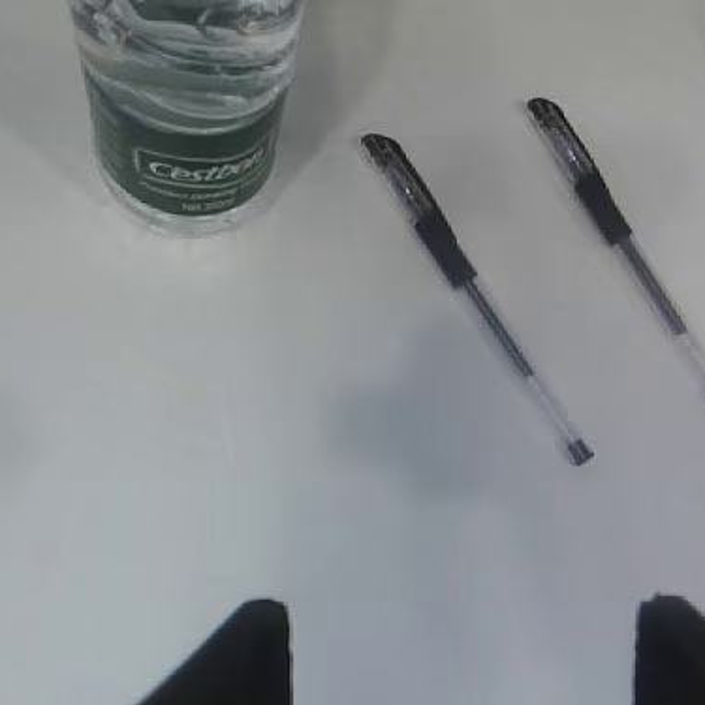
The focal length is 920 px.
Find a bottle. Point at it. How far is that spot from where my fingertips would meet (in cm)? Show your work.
Where the fingertips would meet: pixel (465, 665), depth ≈ 12.0 cm
Bottle: pixel (187, 76), depth ≈ 24.2 cm
Ahead = object depth − fingertip depth = 24.2 − 12.0 = 12.2 cm
Right of the fingertips ≈ -7.0 cm
Down from the fingertips ≈ -12.1 cm
Distance = √(ahead² + right² + down²) = √(12.2² + (-7.0)² + (-12.1)²) = 18.6 cm
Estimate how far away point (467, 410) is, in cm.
34.7
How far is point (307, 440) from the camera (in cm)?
32.9
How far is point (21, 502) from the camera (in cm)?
30.0
